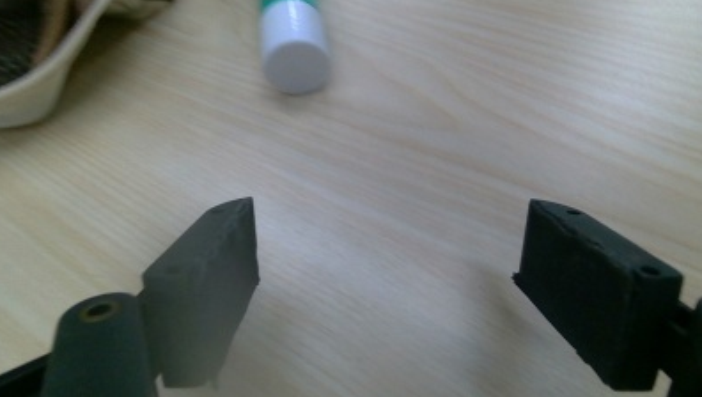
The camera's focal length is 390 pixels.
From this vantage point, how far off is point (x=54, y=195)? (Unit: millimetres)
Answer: 138 mm
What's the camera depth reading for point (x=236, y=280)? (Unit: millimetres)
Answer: 82 mm
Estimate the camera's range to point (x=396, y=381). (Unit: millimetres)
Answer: 106 mm
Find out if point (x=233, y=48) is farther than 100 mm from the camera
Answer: Yes
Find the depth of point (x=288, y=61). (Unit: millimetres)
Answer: 145 mm
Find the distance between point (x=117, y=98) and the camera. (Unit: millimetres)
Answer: 162 mm
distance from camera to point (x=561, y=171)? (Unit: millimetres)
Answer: 139 mm
